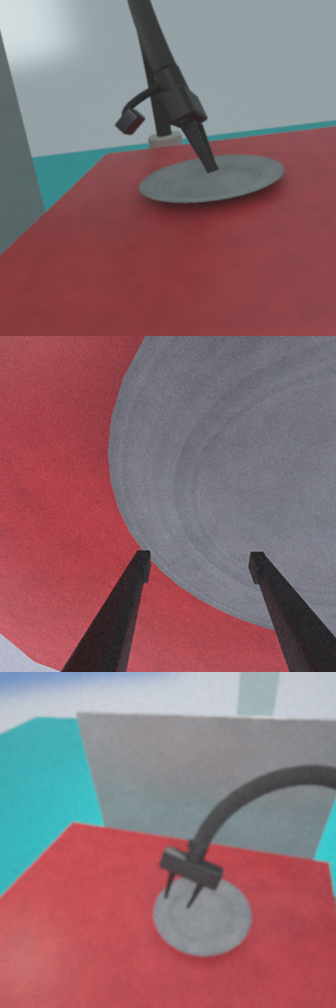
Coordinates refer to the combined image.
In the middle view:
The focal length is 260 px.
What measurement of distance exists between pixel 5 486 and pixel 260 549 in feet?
0.736

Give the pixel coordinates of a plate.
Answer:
(273, 472)

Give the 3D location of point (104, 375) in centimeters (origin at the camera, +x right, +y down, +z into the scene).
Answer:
(-3.3, -6.8, 14.0)

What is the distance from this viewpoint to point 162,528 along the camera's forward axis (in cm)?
18.7

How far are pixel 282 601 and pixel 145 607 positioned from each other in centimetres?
24.3

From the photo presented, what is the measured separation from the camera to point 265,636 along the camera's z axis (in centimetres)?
26.9

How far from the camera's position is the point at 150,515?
18.0cm

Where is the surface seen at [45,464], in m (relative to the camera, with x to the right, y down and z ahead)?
(-0.092, -0.030, 0.203)

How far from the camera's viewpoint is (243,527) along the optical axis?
0.563 ft

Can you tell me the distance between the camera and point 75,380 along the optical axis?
0.147 m

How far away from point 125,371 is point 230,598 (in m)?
0.186

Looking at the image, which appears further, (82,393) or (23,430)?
(23,430)

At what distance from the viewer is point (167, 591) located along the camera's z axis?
0.273 meters

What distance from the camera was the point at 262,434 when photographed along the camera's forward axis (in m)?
0.126

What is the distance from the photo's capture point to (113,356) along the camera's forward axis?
0.431 ft

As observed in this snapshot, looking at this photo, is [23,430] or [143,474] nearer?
[143,474]

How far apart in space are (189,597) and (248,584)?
81 mm
